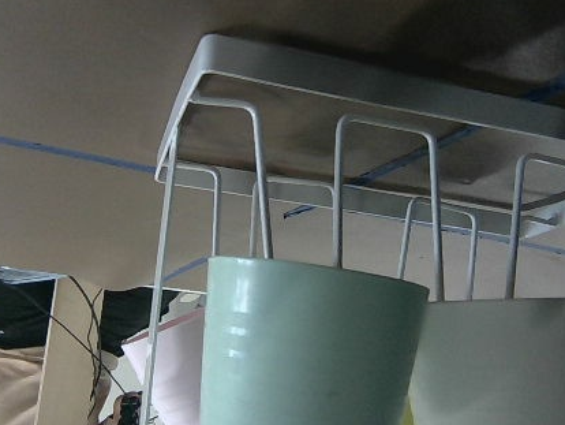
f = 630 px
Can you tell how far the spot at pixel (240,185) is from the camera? 13.7 inches
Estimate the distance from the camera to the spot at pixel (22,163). 14.0 inches
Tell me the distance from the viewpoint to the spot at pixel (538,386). 8.1 inches
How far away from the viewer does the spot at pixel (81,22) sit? 8.4 inches
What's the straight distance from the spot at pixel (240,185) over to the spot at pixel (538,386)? 7.5 inches
